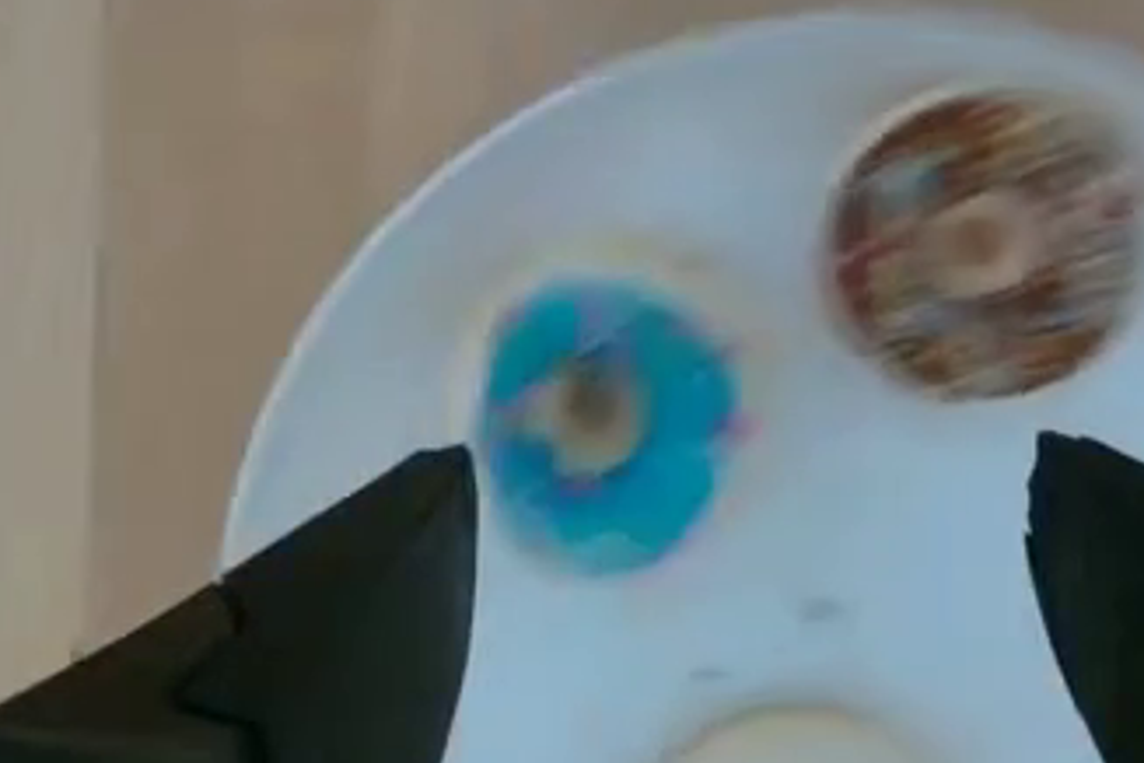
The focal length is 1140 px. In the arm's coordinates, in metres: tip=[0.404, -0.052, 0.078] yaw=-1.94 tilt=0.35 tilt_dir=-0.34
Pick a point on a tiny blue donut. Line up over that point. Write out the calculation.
Tiny blue donut: pixel (610, 421)
Where the gripper would land: (711, 392)
Offset right in the picture: about -0.015 m
Offset up in the picture: about -0.005 m
Picture right, in the arm's axes = (cos(yaw), sin(yaw)) = (cos(-1.94), sin(-1.94)) = (-0.361, -0.933)
Picture up, in the arm's axes = (-sin(yaw), cos(yaw)) = (0.933, -0.361)
Move = offset right * picture right + offset up * picture up = -0.015 * (-0.361, -0.933) + (-0.005) * (0.933, -0.361) = (0.001, 0.016) m
Target = tip + move = (0.404, -0.052) + (0.001, 0.016) = (0.405, -0.036) m
Length of the move = sqrt(0.001^2 + 0.016^2) = 0.016 m
Lined up before the move (within 0.02 m)? 0.016 < 0.02, so yes
